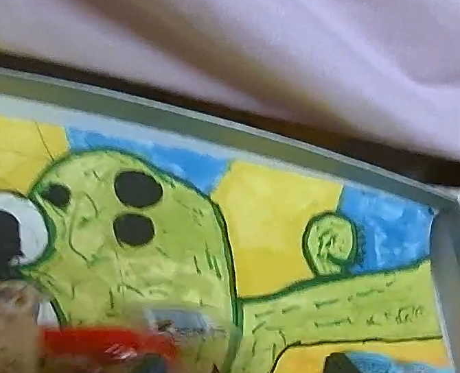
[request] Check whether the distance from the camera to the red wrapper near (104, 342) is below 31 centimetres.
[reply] yes
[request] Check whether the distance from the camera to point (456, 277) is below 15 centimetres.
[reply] no
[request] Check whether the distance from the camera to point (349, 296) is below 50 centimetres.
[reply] yes
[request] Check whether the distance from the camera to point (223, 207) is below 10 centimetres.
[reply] no
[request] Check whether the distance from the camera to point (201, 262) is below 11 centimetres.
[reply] no
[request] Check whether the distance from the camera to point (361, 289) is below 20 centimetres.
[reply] no
